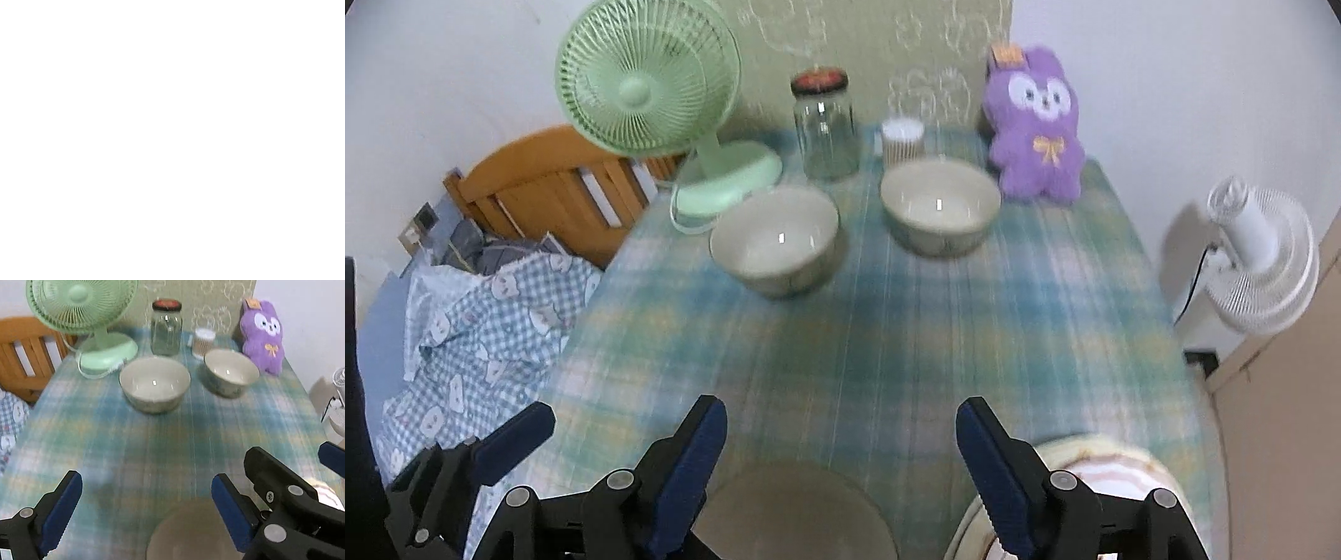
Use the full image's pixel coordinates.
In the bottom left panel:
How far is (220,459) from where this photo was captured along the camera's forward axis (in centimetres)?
32.3

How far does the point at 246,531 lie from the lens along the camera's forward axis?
66 mm

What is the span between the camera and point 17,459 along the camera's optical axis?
0.885 feet

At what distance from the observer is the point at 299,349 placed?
0.588 m

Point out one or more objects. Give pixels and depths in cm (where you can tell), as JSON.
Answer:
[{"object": "purple plush", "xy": [264, 337], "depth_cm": 45.0}, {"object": "glass jar", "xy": [166, 330]}, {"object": "cotton-swab tub", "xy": [204, 343], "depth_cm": 46.1}, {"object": "plain grey-beige bowl", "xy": [191, 551]}, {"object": "plaid tablecloth", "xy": [143, 441], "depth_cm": 33.0}, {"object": "green desk fan", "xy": [80, 296], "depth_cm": 25.6}]

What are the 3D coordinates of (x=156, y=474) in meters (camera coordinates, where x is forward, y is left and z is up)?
(0.294, 0.025, -0.086)

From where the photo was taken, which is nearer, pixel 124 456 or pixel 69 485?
pixel 69 485

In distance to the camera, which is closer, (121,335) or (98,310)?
(98,310)

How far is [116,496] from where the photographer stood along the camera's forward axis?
26.4 cm

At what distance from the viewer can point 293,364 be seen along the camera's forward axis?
2.118ft

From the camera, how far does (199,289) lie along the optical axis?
0.461m

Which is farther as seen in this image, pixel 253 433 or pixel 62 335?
pixel 62 335

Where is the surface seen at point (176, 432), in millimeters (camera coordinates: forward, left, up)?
(349, -7, -22)

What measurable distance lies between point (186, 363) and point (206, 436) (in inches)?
8.72

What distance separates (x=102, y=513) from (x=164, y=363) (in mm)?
290

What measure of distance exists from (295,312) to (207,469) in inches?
23.20

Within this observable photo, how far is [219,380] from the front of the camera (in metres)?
0.357

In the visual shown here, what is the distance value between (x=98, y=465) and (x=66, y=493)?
0.734 feet
